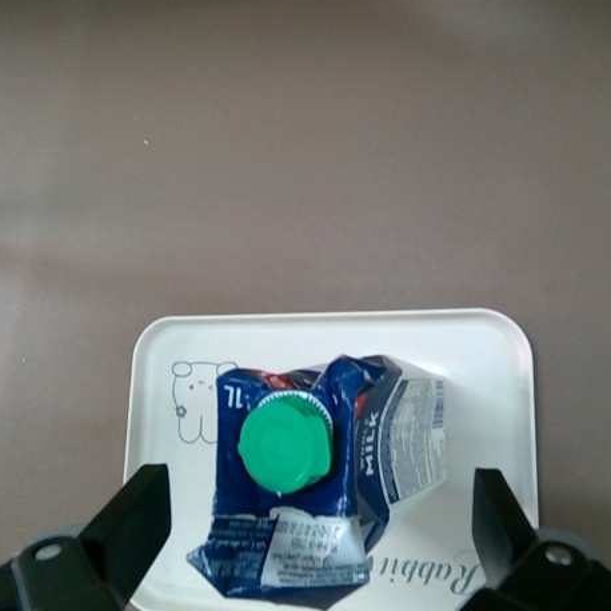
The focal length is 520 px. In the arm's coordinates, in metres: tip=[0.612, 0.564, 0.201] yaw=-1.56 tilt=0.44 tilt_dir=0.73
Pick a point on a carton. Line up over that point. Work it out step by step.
Carton: pixel (318, 504)
Spot straight below the gripper: (335, 477)
Gap right in the image ≈ -0.006 m
Gap up in the image ≈ -0.009 m
Image right, in the arm's axes = (cos(yaw), sin(yaw)) = (cos(-1.56), sin(-1.56)) = (0.011, -1.000)
Image up, in the arm's axes = (-sin(yaw), cos(yaw)) = (1.000, 0.011)
Move = gap right * image right + gap up * image up = -0.006 * (0.011, -1.000) + (-0.009) * (1.000, 0.011) = (-0.009, 0.006) m
New position = tip + move = (0.612, 0.564) + (-0.009, 0.006) = (0.603, 0.570) m
Length of the move = sqrt((-0.009)^2 + 0.006^2) = 0.011 m
Already lined up (within 0.02 m)? 0.011 < 0.02, so yes
